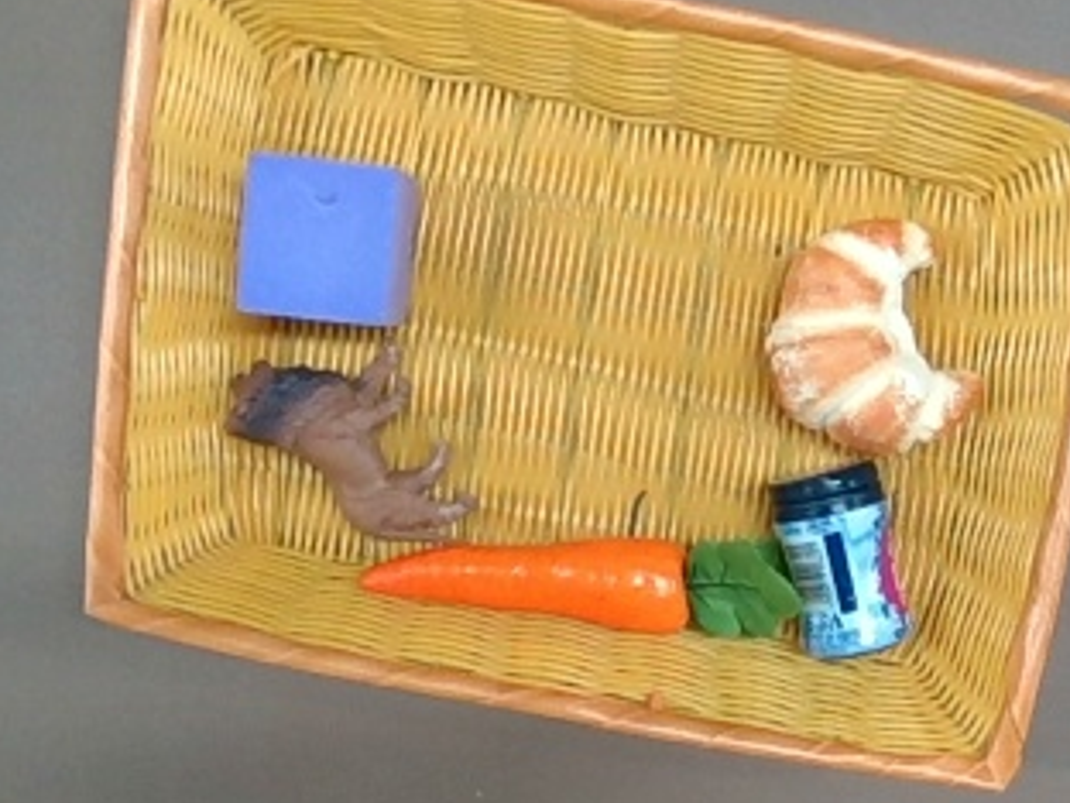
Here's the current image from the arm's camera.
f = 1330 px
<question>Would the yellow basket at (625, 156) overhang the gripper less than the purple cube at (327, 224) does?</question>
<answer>no</answer>
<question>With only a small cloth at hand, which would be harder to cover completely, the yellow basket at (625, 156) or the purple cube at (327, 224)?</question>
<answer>the yellow basket</answer>
